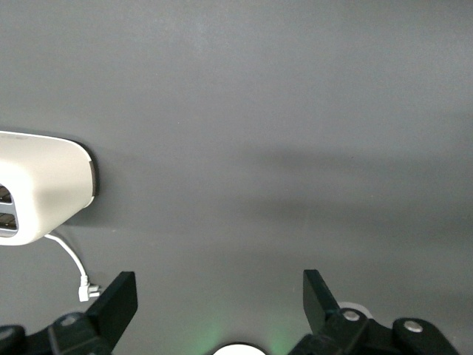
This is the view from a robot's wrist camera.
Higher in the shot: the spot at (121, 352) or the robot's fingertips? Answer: The robot's fingertips are higher in the shot.
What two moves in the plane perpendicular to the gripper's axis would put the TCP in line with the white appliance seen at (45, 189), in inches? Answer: The gripper should go 10.4in to the left and 1.1in up.
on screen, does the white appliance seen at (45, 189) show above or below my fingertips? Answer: In the picture, the white appliance seen at (45, 189) is above the fingertips.
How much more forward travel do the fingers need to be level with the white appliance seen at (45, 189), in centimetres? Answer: Approx. 24.1cm.
